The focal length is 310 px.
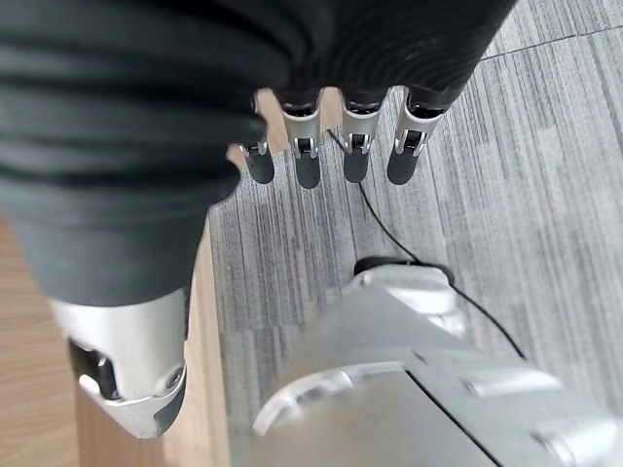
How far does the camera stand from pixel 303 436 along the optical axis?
0.398 ft

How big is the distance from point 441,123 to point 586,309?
16.93 inches

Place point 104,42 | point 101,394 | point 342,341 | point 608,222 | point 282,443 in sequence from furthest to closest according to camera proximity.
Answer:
point 608,222 → point 342,341 → point 282,443 → point 101,394 → point 104,42

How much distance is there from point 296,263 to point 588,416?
0.56 m

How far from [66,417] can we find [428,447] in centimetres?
85.8

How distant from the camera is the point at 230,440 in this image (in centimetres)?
67.8

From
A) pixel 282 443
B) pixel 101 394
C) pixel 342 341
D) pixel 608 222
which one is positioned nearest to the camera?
pixel 101 394

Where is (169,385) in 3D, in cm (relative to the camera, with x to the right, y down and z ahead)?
(-4.0, 4.3, 9.7)

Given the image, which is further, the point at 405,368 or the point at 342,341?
the point at 342,341

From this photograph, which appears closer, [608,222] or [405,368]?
[405,368]

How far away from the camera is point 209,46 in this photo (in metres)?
0.04

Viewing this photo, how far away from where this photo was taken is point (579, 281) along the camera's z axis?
0.54 metres

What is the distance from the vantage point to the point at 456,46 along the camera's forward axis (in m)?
0.06

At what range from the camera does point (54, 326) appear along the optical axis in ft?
2.31

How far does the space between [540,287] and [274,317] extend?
51.6 centimetres

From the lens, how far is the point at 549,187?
0.56 meters

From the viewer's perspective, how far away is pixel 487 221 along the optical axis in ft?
1.93

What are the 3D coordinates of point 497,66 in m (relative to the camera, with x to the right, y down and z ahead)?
(0.399, -0.363, 0.605)

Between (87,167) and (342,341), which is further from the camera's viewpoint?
(342,341)

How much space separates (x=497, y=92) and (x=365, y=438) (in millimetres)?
721

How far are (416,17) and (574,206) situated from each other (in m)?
0.69

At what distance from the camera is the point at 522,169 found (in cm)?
57.9

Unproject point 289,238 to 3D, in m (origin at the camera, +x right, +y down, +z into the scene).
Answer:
(-0.016, -0.024, 0.697)
